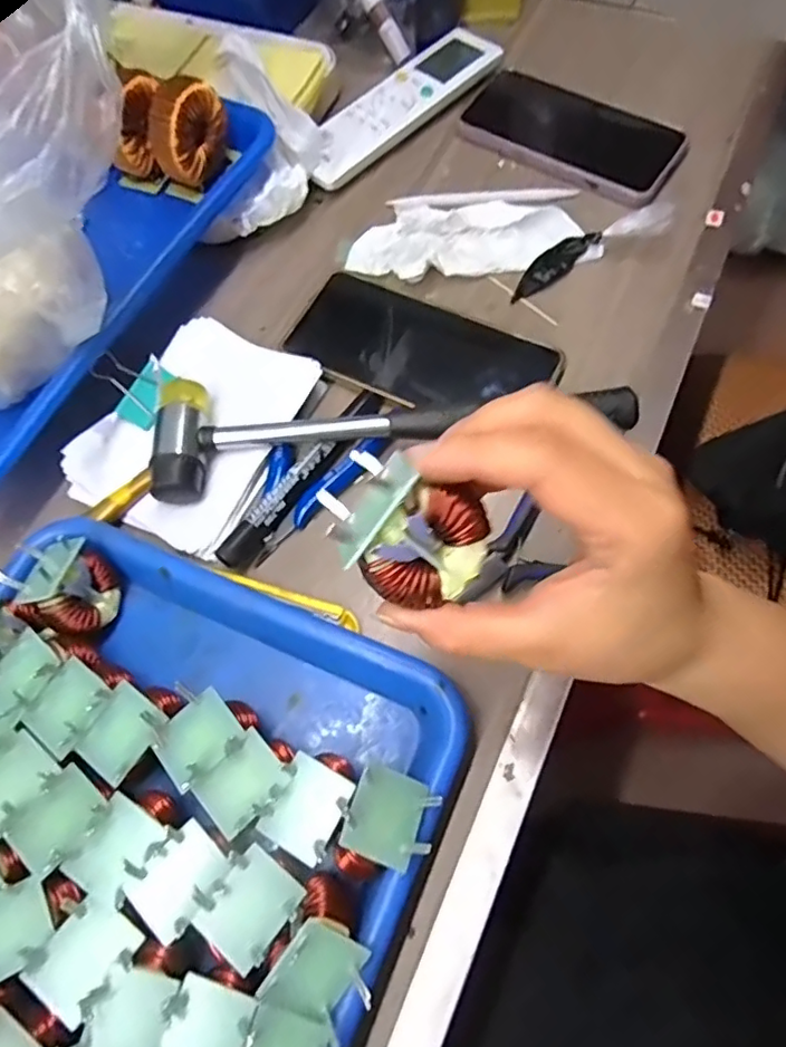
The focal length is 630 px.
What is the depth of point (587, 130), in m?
0.456
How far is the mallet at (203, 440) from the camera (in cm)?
35.1
